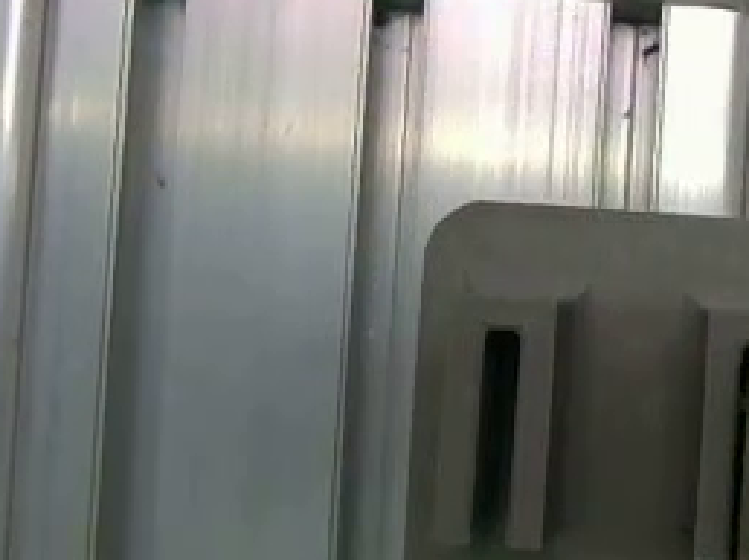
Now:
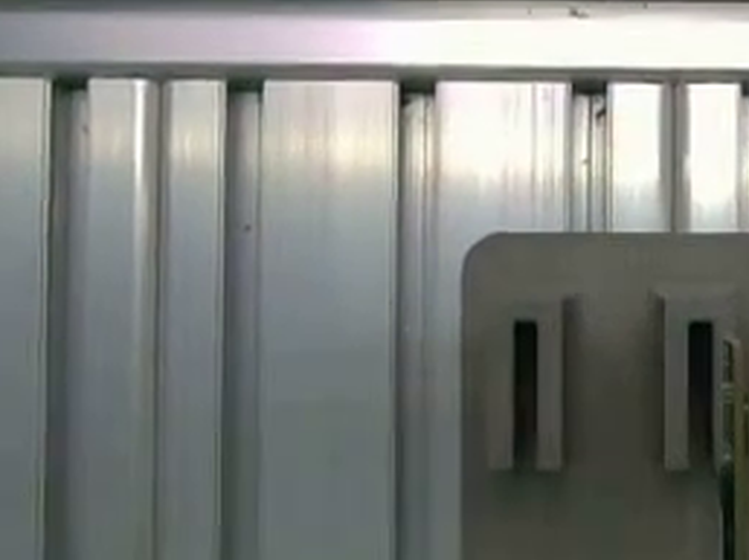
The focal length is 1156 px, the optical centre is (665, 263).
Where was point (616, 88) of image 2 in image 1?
[674, 13]
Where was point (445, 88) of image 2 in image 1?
[437, 1]
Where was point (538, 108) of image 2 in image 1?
[564, 36]
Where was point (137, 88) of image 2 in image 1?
out of view
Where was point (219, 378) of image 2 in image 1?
[101, 385]
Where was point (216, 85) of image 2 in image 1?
out of view
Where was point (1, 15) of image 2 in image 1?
out of view
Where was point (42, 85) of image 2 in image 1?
out of view
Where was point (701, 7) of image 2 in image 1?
out of view
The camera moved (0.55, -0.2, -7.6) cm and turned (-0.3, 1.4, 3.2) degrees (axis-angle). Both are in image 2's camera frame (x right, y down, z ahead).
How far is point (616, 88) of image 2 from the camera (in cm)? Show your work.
Match in image 1: (674, 13)
Lens distortion: small
Without the rotation = (674, 13) rotated by (0.3, -1.4, -3.2) degrees = (632, 7)
Shift in y = 7 − 88 = -81 px
Pixels from centre = 7 − 263 = -256 px
Depth = (focal length × move down − pixels from centre × move ahead) ÷ shift = (1156 × (-0.2) − (-256) × (-7.6)) ÷ (-81) = (-231.2 − 1945.6) ÷ (-81) = -2176.8 ÷ (-81) = 26.9 cm
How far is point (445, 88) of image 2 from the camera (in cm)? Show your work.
Match in image 1: (437, 1)
Lens distortion: small
Without the rotation = (437, 1) rotated by (0.3, -1.4, -3.2) degrees = (393, 7)
Shift in y = 7 − 88 = -81 px
Pixels from centre = 7 − 263 = -256 px
Depth = (focal length × move down − pixels from centre × move ahead) ÷ shift = (1156 × (-0.2) − (-256) × (-7.6)) ÷ (-81) = (-231.2 − 1945.6) ÷ (-81) = -2176.8 ÷ (-81) = 26.9 cm
